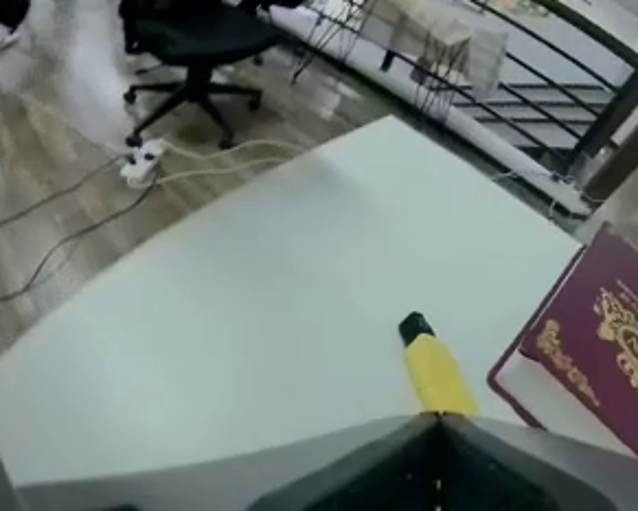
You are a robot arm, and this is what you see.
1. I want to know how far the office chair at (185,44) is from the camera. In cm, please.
The office chair at (185,44) has a depth from the camera of 112.2 cm.
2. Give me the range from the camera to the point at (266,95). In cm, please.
The estimated depth of the point at (266,95) from the camera is 187.5 cm.
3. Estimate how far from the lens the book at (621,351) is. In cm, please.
The distance from the camera to the book at (621,351) is 14.3 cm.
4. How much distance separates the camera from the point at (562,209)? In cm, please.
The picture puts the point at (562,209) at a depth of 168.5 cm.
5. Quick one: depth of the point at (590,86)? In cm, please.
From the look of it, the point at (590,86) is 141.2 cm from the camera.
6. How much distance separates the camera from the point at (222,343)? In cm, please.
The z-distance from the camera to the point at (222,343) is 17.9 cm.
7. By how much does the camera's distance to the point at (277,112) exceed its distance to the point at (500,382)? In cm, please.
The point at (277,112) is farther from the camera than the point at (500,382) by 161.3 cm.
